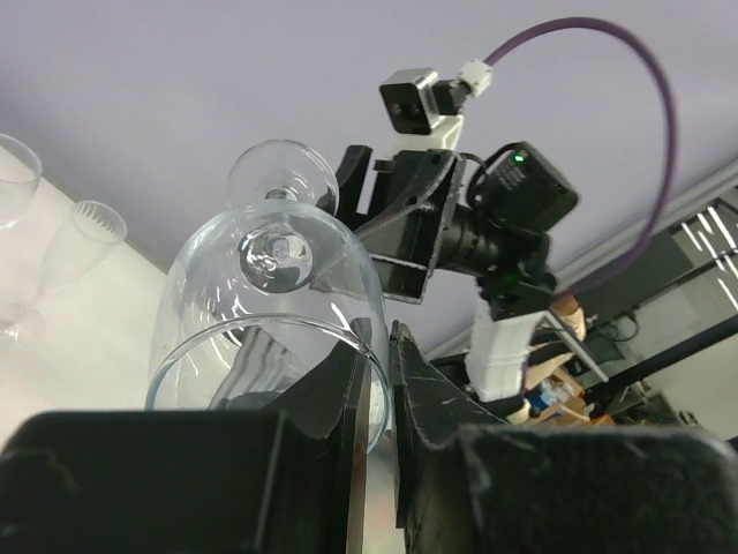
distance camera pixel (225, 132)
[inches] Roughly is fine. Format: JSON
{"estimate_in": 27}

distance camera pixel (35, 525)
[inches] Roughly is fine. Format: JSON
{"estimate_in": 1}

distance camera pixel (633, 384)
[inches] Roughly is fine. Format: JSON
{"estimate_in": 178}

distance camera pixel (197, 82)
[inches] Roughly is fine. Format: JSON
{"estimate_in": 26}

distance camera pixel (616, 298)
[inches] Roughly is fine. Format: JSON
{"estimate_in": 35}

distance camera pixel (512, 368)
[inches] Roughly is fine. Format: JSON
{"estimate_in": 20}

